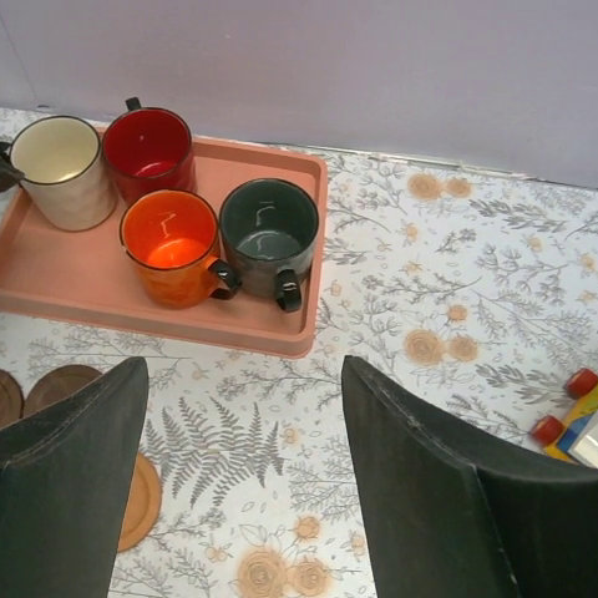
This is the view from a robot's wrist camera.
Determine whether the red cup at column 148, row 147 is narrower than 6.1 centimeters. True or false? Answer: False.
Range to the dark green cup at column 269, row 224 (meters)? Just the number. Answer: 0.493
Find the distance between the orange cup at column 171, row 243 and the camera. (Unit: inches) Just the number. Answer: 20.4
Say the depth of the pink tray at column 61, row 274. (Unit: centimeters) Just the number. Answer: 51.8
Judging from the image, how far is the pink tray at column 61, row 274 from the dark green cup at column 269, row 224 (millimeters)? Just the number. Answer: 226
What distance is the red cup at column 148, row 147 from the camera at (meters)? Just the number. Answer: 0.524
